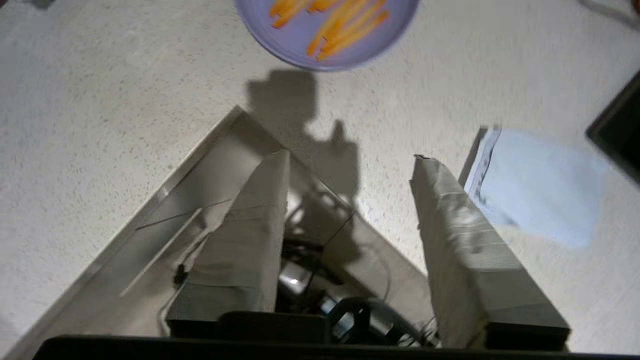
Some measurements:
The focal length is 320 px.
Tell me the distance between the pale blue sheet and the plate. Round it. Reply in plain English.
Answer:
A straight line from the pale blue sheet to the plate would be 32 centimetres long.
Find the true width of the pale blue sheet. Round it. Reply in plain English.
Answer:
Measured across, the pale blue sheet comes to 11 centimetres.
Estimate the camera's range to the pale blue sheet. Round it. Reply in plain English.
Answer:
Relative to the camera, the pale blue sheet sits at a depth of 37 centimetres.
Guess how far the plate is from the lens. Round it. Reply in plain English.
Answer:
The estimated depth of the plate from the camera is 35 centimetres.
